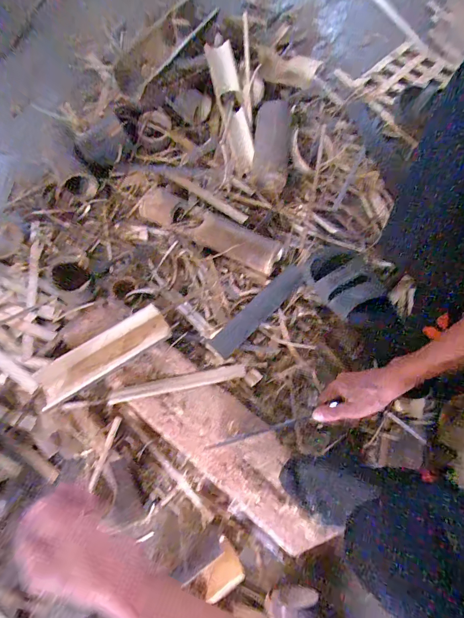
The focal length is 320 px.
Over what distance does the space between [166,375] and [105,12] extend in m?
0.755

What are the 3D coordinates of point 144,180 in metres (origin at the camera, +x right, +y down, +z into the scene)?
(-0.195, -0.284, 0.710)

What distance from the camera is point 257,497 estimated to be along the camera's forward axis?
0.484 metres

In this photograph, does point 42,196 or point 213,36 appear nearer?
point 42,196

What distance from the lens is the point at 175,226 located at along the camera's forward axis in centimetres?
66.4

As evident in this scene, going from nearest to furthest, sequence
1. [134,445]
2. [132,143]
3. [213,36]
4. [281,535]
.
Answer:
[281,535] → [134,445] → [132,143] → [213,36]

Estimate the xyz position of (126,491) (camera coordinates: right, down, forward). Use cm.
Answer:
(-16.8, 29.1, 51.0)

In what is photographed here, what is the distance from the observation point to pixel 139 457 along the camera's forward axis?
54.0 centimetres

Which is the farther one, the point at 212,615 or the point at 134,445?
the point at 134,445

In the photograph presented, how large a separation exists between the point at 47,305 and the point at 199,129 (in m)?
0.503

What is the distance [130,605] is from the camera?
264mm

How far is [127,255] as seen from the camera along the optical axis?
2.196ft

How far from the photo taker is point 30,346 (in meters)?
0.583

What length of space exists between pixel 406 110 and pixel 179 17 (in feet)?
1.770

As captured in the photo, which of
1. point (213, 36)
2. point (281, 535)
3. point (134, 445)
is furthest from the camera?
point (213, 36)

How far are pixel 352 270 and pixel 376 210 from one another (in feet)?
0.552

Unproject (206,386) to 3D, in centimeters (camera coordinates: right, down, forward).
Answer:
(-4.3, 13.1, 54.0)

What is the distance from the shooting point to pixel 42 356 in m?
0.572

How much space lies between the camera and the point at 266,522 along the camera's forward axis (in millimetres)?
474

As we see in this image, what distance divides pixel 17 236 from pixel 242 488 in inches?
26.39

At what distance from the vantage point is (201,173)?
0.699 meters

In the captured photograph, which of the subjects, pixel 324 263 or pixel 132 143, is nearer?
pixel 324 263

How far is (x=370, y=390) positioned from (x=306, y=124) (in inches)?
23.88
